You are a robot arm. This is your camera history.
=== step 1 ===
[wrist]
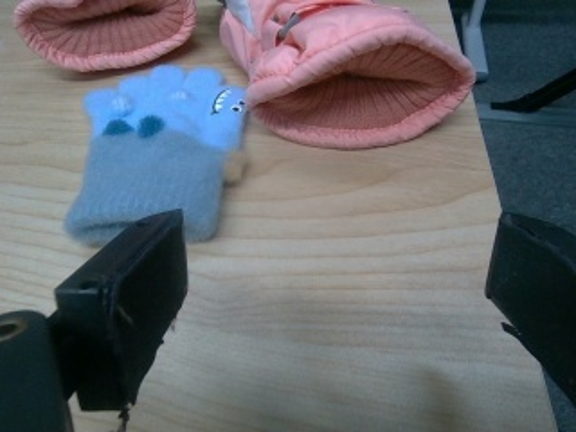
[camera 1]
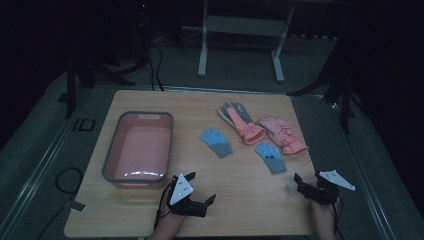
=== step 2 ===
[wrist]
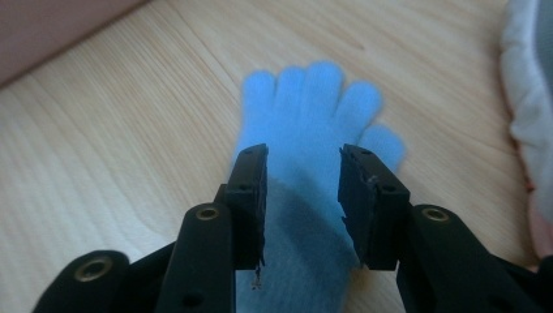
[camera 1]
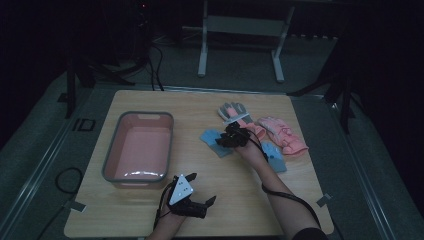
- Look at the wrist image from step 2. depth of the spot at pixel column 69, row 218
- 141 millimetres
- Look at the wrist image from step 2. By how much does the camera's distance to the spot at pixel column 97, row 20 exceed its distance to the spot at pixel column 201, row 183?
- 43 millimetres
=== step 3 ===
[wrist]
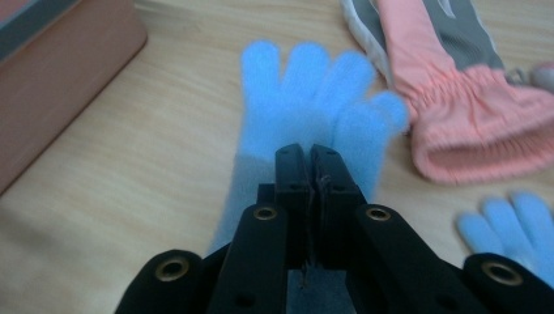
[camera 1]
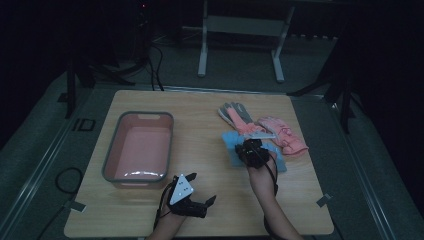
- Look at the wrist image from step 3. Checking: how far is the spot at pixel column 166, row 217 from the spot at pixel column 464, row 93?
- 218 millimetres
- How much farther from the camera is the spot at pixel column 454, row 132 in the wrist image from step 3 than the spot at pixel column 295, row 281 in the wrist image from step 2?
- 74 millimetres
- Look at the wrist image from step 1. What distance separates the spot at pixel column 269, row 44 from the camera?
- 185 millimetres
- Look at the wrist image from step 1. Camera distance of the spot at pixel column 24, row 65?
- 264 millimetres
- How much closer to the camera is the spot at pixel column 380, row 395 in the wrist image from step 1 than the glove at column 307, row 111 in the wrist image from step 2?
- 35 millimetres
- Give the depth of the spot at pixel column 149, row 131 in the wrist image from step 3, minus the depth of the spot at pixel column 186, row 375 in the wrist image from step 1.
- 122 millimetres
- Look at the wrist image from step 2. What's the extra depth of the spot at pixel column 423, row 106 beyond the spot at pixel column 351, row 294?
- 33 millimetres
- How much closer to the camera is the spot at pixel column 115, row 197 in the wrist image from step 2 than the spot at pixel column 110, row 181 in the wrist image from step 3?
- 77 millimetres
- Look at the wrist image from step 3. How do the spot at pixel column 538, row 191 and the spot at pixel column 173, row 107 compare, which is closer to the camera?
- The spot at pixel column 538, row 191
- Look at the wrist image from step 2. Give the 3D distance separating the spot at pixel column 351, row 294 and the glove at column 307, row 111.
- 87 millimetres
